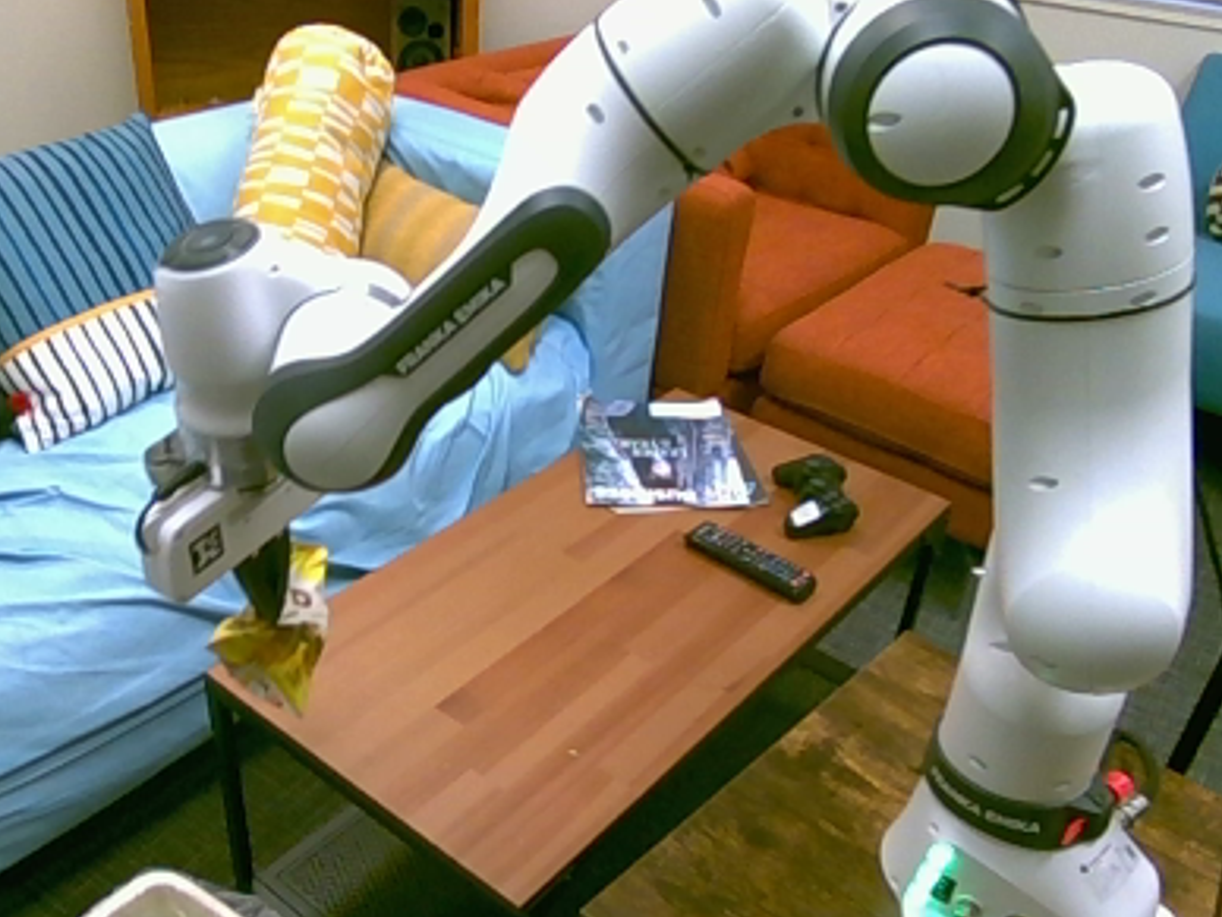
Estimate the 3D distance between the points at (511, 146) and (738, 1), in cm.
14.7
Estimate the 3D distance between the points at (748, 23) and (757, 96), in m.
0.041
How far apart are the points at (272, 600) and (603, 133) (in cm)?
49.1
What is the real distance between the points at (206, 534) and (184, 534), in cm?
2.7
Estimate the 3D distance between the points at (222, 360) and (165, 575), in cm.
17.5
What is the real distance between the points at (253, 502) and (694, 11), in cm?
47.2
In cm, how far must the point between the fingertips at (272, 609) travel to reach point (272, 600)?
2.7
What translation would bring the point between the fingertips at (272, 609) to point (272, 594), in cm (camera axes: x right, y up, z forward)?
0.4, 1.5, -2.9
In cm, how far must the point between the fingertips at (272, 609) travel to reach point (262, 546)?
8.6
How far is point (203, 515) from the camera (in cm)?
90.6
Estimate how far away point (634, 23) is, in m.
0.694
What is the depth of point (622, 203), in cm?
72.6
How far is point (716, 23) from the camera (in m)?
0.672
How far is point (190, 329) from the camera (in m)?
0.826
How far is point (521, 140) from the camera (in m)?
0.727
